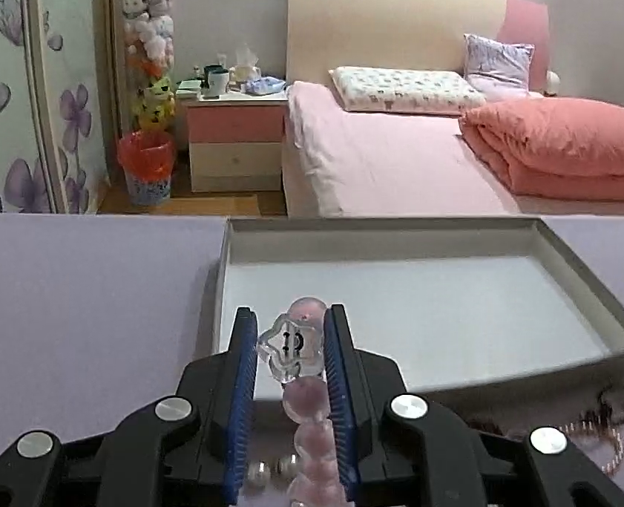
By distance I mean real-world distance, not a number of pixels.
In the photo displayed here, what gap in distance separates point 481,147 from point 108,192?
5.487 ft

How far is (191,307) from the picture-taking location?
35.5 centimetres

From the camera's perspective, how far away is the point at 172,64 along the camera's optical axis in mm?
1962

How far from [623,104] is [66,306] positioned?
326.1 centimetres

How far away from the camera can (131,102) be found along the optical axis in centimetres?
201.7

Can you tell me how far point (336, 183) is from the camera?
4.146ft

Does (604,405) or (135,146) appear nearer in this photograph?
(604,405)

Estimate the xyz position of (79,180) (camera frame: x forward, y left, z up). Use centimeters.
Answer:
(168.2, 94.7, 28.1)

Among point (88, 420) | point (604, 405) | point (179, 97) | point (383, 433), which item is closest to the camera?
point (383, 433)

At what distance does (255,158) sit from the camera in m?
2.03

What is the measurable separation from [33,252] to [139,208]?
1.64 metres

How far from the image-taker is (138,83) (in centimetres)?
197.2

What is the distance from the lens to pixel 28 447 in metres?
0.06

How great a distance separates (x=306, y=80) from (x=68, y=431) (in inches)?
83.29

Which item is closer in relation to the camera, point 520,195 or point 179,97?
point 520,195

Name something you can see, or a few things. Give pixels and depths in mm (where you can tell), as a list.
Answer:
- pink bead bracelet (307, 437)
- tray (441, 233): 437 mm

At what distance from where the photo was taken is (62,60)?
1.41 metres

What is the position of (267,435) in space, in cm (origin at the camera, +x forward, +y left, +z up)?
(26.0, 2.6, -11.0)
